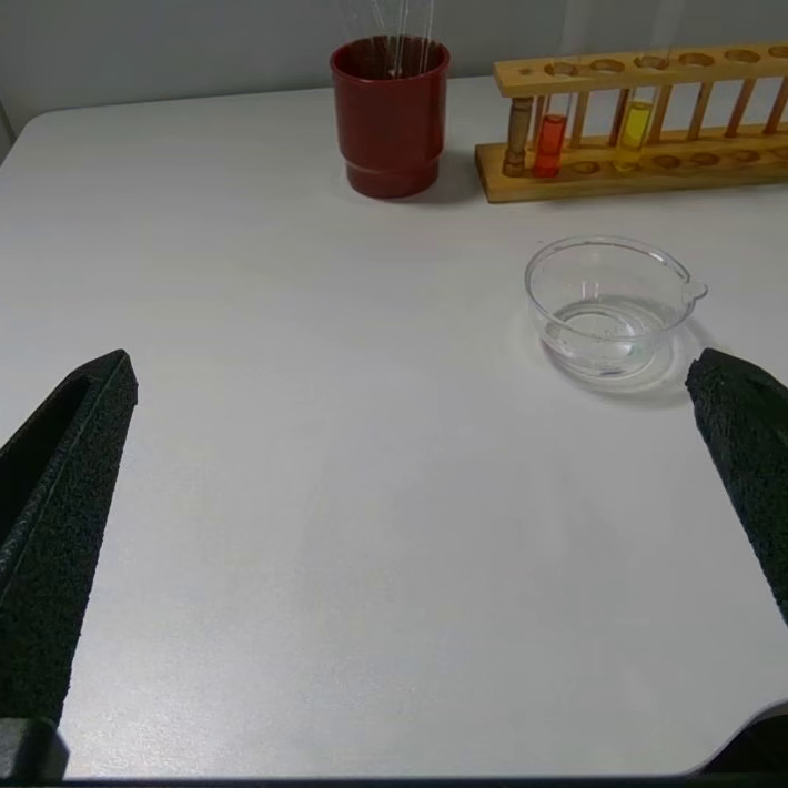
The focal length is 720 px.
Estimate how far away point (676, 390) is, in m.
0.37
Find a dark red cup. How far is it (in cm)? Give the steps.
Pixel: (403, 151)
Edges: (336, 117), (443, 117)
Size in the image = 443 - 336 = 107 px
Physical size ≈ 7.4 cm
Distance = focal length × physical size / size in the image = 720 × 7.4 / 107 = 49.8 cm
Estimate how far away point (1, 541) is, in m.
0.08
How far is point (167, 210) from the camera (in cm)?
51.8
